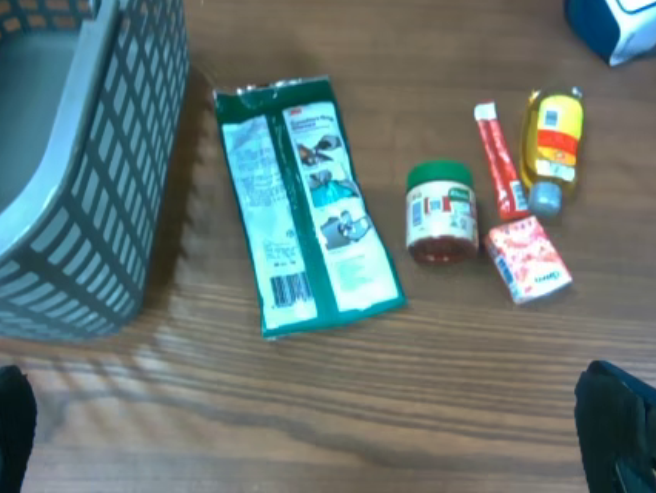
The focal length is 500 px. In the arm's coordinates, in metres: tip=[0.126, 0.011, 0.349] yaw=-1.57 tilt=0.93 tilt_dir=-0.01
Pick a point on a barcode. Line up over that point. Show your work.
Barcode: at (290, 285)
Spot straight below the gripper: (304, 453)
Gap right in the image ≈ -0.017 m
Gap up in the image ≈ 0.145 m
Image right, in the arm's axes = (cos(yaw), sin(yaw)) = (cos(-1.57), sin(-1.57)) = (0.001, -1.000)
Image up, in the arm's axes = (-sin(yaw), cos(yaw)) = (1.000, 0.001)
Move = gap right · image right + gap up · image up = -0.017 · (0.001, -1.000) + 0.145 · (1.000, 0.001) = (0.145, 0.017) m
New position = tip + move = (0.126, 0.011) + (0.145, 0.017) = (0.271, 0.028) m
Distance to move = √(0.145² + 0.017²) = 0.146 m
Lined up to begin with (within 0.02 m)? 0.146 ≥ 0.02, so no
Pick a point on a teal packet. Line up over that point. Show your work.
Teal packet: at (324, 267)
Spot straight below the gripper: (304, 453)
Gap right in the image ≈ 0.015 m
Gap up in the image ≈ 0.164 m
Image right, in the arm's axes = (cos(yaw), sin(yaw)) = (cos(-1.57), sin(-1.57)) = (0.001, -1.000)
Image up, in the arm's axes = (-sin(yaw), cos(yaw)) = (1.000, 0.001)
Move = gap right · image right + gap up · image up = 0.015 · (0.001, -1.000) + 0.164 · (1.000, 0.001) = (0.164, -0.015) m
New position = tip + move = (0.126, 0.011) + (0.164, -0.015) = (0.290, -0.004) m
Distance to move = √(0.164² + (-0.015)²) = 0.165 m
Lined up to begin with (within 0.02 m)? 0.165 ≥ 0.02, so no
